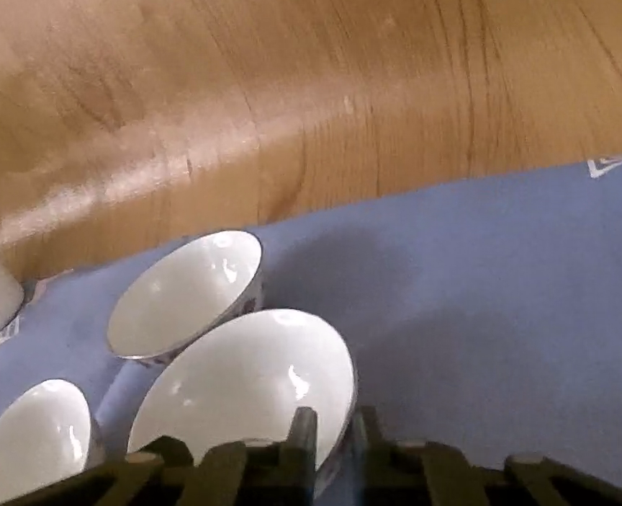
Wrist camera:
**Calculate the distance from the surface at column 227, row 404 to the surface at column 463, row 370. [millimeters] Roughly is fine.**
around 89 mm

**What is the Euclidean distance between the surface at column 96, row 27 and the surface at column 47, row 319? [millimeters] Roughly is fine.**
around 230 mm

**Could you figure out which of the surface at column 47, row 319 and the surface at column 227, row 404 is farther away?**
the surface at column 47, row 319

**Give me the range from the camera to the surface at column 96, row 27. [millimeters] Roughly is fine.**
around 360 mm

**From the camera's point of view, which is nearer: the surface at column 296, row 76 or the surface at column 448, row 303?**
the surface at column 448, row 303

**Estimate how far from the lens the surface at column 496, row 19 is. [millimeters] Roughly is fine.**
around 288 mm

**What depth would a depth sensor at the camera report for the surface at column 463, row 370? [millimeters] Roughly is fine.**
around 192 mm

